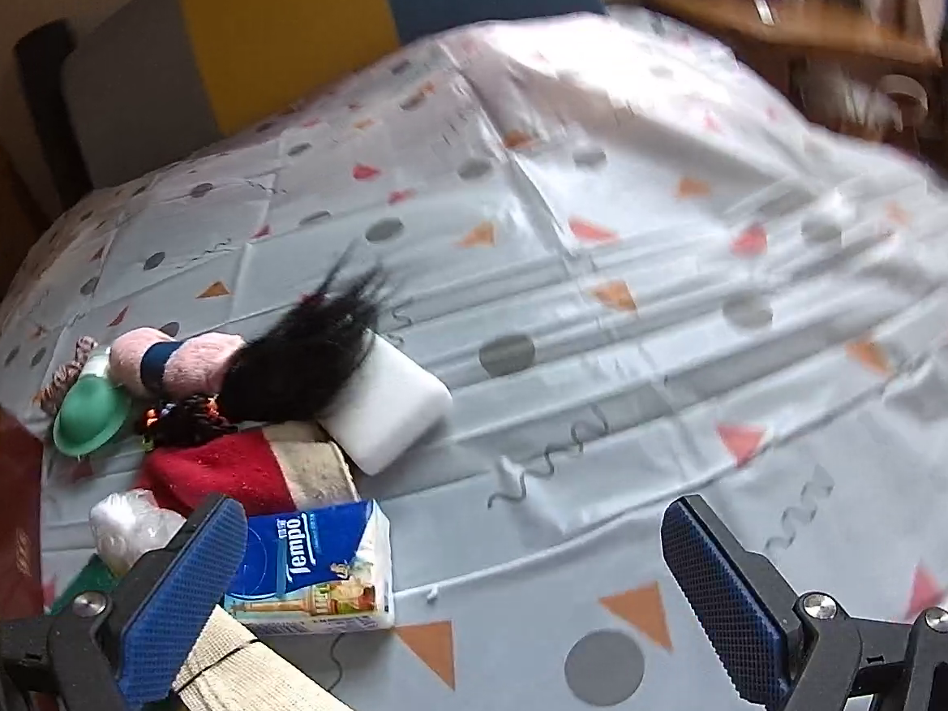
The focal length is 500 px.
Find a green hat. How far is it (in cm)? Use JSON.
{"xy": [88, 414], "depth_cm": 27.4}
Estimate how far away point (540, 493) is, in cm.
21.3
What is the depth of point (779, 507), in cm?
17.6
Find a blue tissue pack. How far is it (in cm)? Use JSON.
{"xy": [319, 564], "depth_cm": 18.3}
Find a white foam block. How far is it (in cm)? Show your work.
Pixel: (388, 406)
Opposite edges: (350, 457), (419, 365)
Apparent size = √((419 − 350)² + (457 − 365)²) = 115 px
Actual size ≈ 5.7 cm
Distance = focal length × actual size / apparent size = 500 × 5.7 / 115 = 24.8 cm
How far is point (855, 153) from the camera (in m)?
0.321
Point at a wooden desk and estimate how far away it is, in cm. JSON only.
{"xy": [798, 28], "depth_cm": 55.8}
